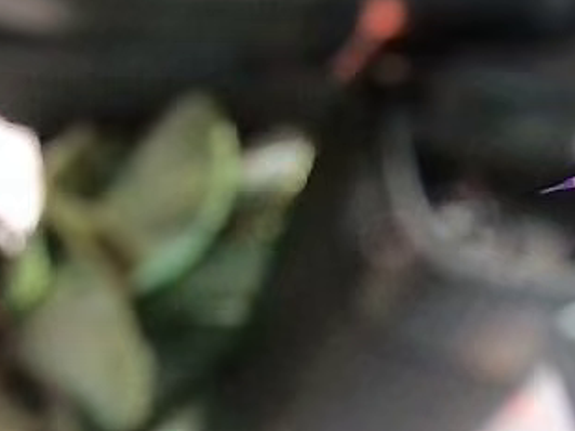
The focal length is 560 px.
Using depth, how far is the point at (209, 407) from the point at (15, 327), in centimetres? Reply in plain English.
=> The 3D distance between the point at (209, 407) and the point at (15, 327) comes to 2.9 centimetres.
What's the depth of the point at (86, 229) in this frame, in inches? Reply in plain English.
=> The distance from the camera to the point at (86, 229) is 2.7 inches.
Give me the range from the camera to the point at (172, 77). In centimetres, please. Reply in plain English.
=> In camera coordinates, the point at (172, 77) has a depth of 6.4 centimetres.
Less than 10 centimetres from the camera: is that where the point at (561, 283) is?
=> yes
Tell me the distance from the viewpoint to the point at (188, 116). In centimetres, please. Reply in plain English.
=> From where the picture was taken, the point at (188, 116) is about 6.7 centimetres away.
